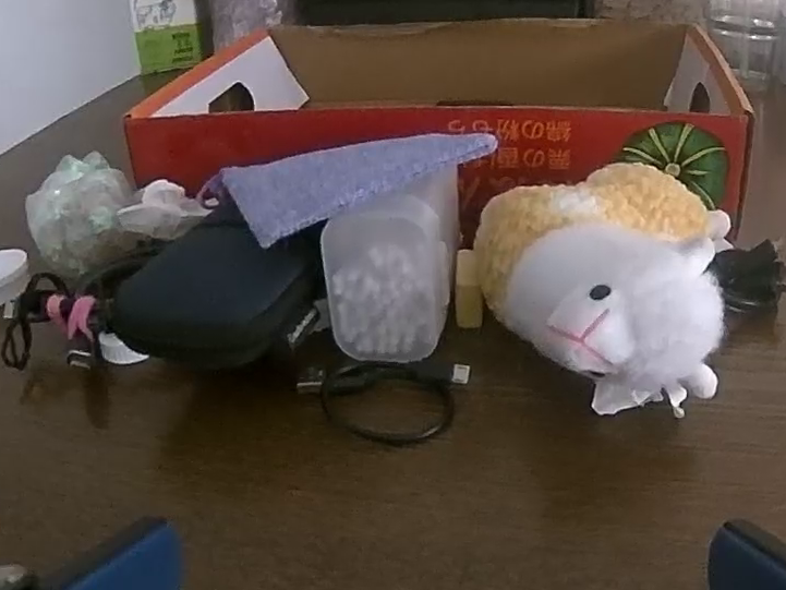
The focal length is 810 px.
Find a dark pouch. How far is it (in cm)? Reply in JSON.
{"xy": [213, 301], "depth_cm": 28.5}
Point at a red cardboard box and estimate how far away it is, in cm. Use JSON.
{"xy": [473, 70], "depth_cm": 59.3}
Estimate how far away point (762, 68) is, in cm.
63.9
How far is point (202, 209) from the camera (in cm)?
39.7
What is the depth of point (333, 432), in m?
0.30
